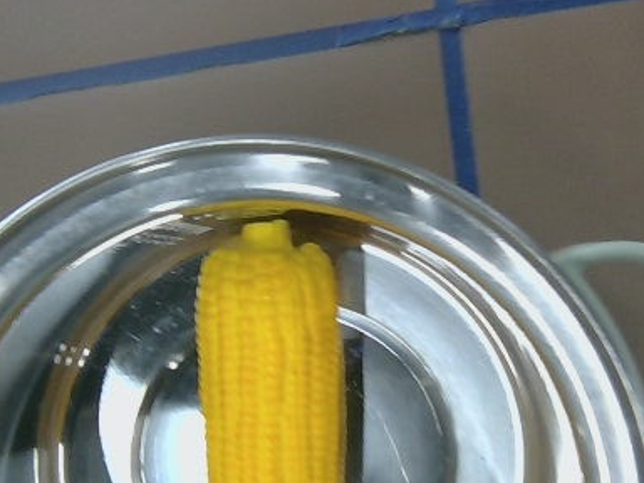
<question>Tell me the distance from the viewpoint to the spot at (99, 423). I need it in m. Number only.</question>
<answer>0.313</answer>
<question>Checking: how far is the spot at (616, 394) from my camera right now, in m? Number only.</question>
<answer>0.216</answer>
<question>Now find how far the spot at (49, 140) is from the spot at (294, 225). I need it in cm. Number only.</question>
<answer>14.9</answer>
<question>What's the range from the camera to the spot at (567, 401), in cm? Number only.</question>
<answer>23.0</answer>
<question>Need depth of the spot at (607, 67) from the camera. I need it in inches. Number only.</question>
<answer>13.7</answer>
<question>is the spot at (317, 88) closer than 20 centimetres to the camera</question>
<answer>Nope.</answer>
